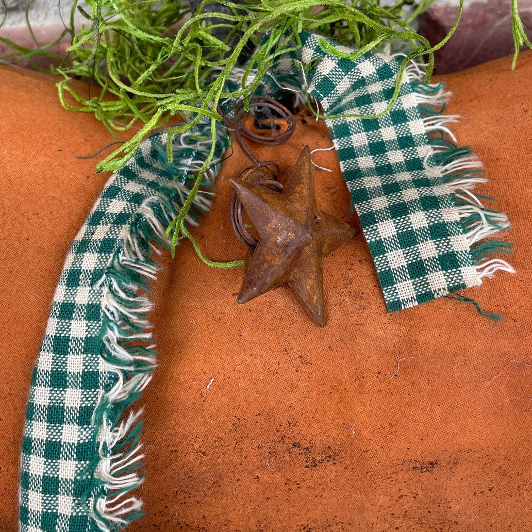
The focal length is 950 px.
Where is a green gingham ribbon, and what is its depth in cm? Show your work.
Pixel: (393, 172)
Opposite edges: (312, 35), (438, 297)
Apparent size = sqrt((438 - 312)**2 + (297 - 35)**2) = 291 px
Physical size ~ 7.6 cm
Depth = focal length * physical size / apparent size = 950 * 7.6 / 291 = 24.8 cm
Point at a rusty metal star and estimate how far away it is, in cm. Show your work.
Pixel: (291, 238)
Opposite edges: (302, 149), (316, 323)
Apparent size = sqrt((316 - 302)**2 + (323 - 149)**2) = 175 px
Physical size ~ 4.3 cm
Depth = focal length * physical size / apparent size = 950 * 4.3 / 175 = 23.3 cm
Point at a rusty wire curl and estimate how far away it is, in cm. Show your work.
Pixel: (269, 139)
Opposite edges: (243, 242), (267, 95)
Apparent size = sqrt((267 - 243)**2 + (242 - 95)**2) = 149 px
Physical size ~ 4.0 cm
Depth = focal length * physical size / apparent size = 950 * 4.0 / 149 = 25.5 cm
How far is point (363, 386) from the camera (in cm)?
23.2
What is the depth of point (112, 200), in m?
0.25
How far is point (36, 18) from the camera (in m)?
0.29
